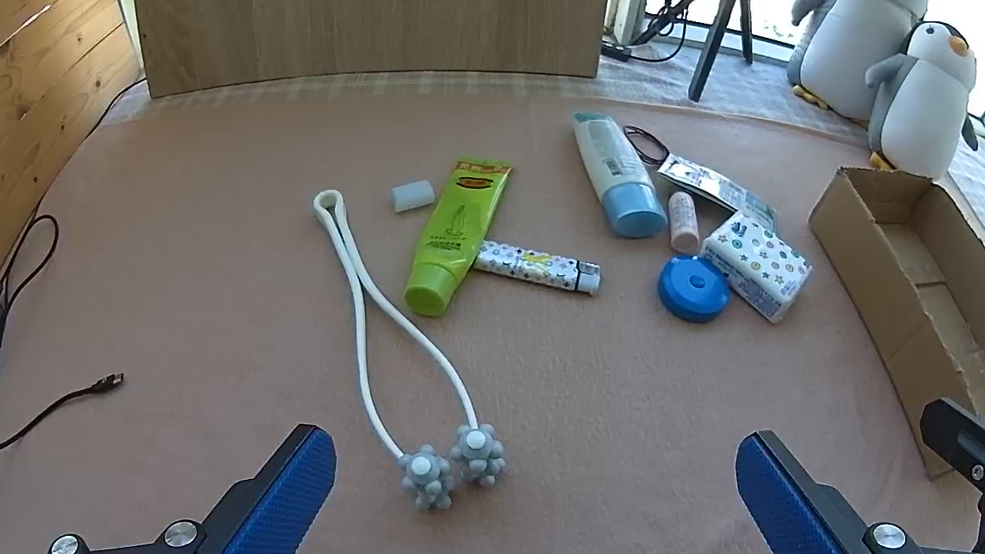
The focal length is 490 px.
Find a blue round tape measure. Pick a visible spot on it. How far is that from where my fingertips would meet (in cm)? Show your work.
Where the fingertips would meet: at (535, 413), depth ≈ 13.1 cm
Blue round tape measure: at (694, 291), depth ≈ 31.0 cm
Forward = object depth − fingertip depth = 31.0 − 13.1 = 17.9 cm
Right of the fingertips ≈ 10.4 cm
Down from the fingertips ≈ -3.2 cm
Total distance = √(forward² + right² + down²) = √(17.9² + 10.4² + (-3.2)²) = 20.9 cm
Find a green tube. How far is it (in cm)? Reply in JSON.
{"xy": [457, 227], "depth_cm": 32.6}
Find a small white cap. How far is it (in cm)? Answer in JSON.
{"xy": [417, 194], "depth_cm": 34.3}
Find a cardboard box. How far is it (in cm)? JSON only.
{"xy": [945, 319], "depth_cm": 33.5}
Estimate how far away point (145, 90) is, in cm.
44.3
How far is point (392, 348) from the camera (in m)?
0.278
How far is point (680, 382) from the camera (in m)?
0.284
